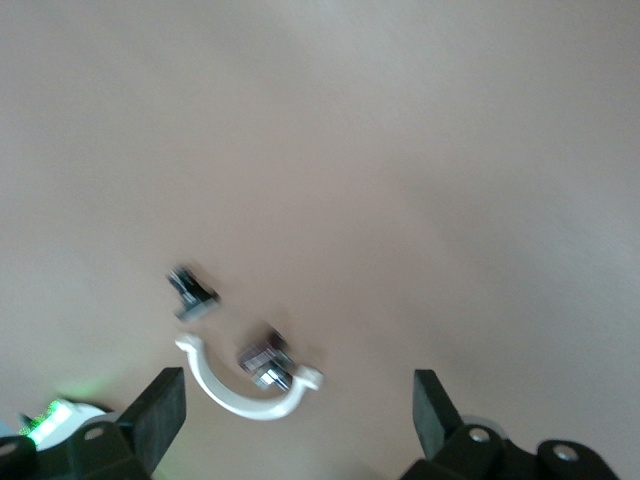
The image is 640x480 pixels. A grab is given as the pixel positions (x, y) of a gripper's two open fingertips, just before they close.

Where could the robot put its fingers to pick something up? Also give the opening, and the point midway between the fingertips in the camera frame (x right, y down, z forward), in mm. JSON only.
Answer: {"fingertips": [[166, 273], [215, 313]], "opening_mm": 84, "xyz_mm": [-174, 65, 508]}

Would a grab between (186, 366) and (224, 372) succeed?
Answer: Yes

